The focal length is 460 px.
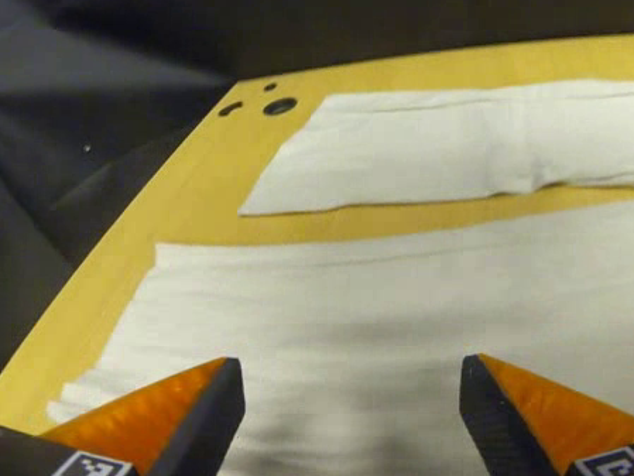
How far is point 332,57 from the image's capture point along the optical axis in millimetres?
674

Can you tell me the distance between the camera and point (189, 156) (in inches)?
24.42

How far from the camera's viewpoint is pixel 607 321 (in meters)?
0.238

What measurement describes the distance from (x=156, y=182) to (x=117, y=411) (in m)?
0.512

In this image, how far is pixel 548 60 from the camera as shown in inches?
20.94

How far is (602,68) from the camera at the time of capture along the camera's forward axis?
1.569ft

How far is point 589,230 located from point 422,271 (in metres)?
0.134

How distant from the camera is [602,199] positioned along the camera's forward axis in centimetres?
31.9

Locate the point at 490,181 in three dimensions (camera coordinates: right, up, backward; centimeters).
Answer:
(15.6, 5.4, -38.3)

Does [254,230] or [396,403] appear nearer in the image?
[396,403]

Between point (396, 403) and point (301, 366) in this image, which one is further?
point (301, 366)

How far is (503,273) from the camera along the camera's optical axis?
0.301 m

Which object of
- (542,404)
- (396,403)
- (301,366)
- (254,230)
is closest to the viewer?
(542,404)

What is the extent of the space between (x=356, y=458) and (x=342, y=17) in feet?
2.059

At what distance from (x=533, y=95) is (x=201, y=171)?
431 mm

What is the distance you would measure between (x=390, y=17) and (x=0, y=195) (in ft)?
2.558

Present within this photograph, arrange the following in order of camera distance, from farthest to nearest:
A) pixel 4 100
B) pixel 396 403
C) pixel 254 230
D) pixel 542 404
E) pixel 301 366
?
pixel 4 100
pixel 254 230
pixel 301 366
pixel 396 403
pixel 542 404

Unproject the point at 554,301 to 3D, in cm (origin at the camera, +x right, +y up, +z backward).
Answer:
(15.3, -5.3, -26.6)

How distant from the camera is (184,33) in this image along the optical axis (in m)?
0.654

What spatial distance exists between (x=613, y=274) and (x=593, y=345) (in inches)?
2.57

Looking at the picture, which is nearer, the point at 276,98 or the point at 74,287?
the point at 74,287

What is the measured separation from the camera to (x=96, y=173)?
0.806 metres

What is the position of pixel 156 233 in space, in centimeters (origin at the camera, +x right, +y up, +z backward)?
(-17.8, 0.0, -47.9)
